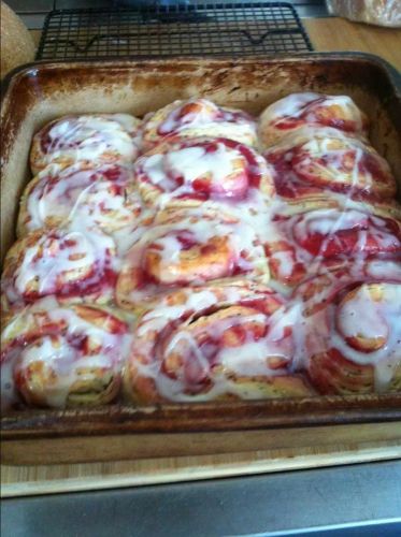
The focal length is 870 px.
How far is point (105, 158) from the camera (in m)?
0.614
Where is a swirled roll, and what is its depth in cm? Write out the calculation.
Position in the image: (215, 348)
Edges: (129, 354), (292, 339)
Apparent size = sqrt((292 - 129)**2 + (354 - 339)**2) = 164 px
Physical size ~ 9.5 cm
Distance = focal length * physical size / apparent size = 870 * 9.5 / 164 = 50.4 cm
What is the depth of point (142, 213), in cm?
58.5
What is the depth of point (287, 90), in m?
0.663
